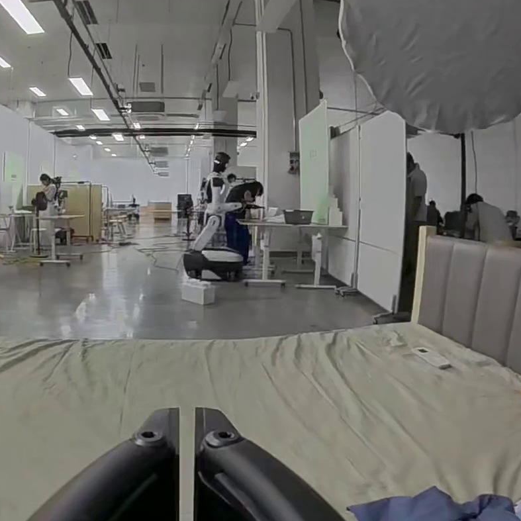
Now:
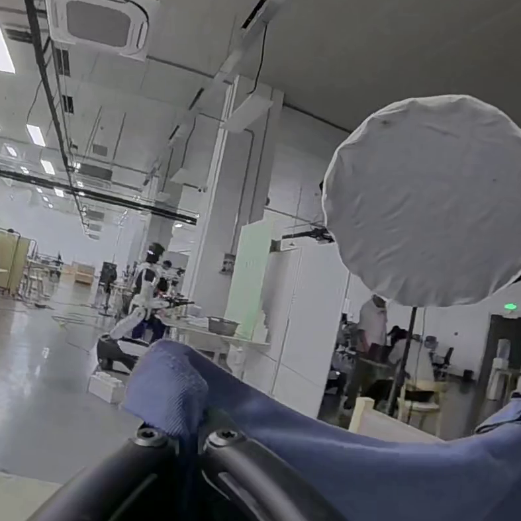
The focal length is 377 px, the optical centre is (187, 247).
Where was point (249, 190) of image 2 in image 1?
[300, 87]
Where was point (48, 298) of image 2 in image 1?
[131, 237]
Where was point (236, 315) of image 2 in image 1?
[309, 205]
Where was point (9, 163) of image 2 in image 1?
[63, 123]
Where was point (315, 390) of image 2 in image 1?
[395, 259]
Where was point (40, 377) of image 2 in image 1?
[136, 299]
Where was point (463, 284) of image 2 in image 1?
[496, 101]
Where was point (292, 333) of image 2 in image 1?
[365, 210]
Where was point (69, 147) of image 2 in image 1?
[116, 91]
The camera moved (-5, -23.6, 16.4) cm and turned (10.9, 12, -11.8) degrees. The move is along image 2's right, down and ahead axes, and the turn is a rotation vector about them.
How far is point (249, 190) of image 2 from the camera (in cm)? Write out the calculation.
Same point in image 1: (300, 87)
Lens distortion: too large to triangulate
Depth by eye ≈ 658.1 cm
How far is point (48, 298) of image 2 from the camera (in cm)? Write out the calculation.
Same point in image 1: (131, 237)
Lens distortion: too large to triangulate
Depth by eye ≈ 704.2 cm
